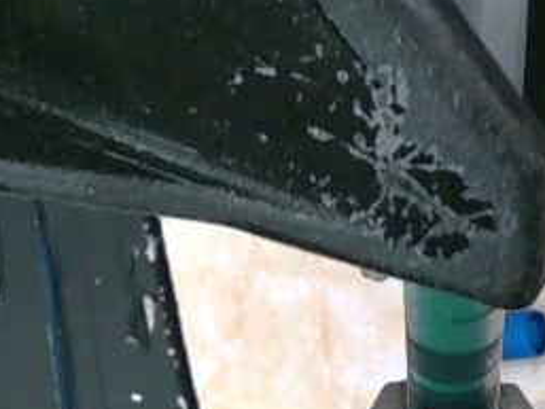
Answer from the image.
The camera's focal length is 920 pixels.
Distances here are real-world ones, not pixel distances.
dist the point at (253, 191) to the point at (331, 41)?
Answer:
16 millimetres
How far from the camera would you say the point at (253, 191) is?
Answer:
73 millimetres
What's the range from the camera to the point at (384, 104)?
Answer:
63 millimetres
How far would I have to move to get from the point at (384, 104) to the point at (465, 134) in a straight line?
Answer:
6 millimetres
